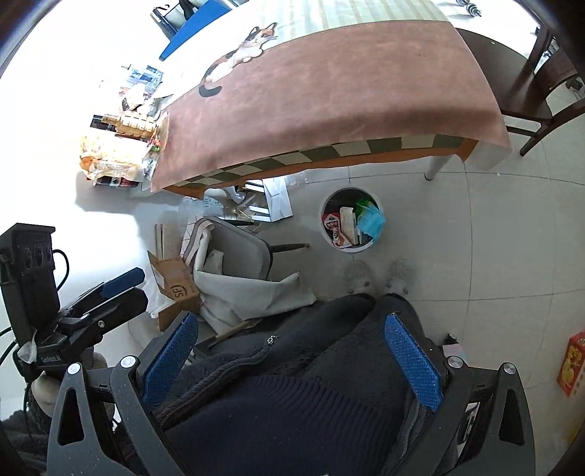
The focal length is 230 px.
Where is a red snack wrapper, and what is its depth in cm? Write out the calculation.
Position in the image: (332, 222)
Opposite edges: (329, 213), (342, 247)
Size in the image = sqrt((342 - 329)^2 + (247 - 213)^2) = 36 px
Actual size ≈ 14.7 cm
Distance = focal length * actual size / size in the image = 230 * 14.7 / 36 = 93.9 cm
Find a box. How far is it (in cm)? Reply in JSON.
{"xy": [175, 283], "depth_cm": 71.0}
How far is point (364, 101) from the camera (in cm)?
31.9
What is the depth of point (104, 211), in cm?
67.3
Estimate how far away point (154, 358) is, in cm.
7.2
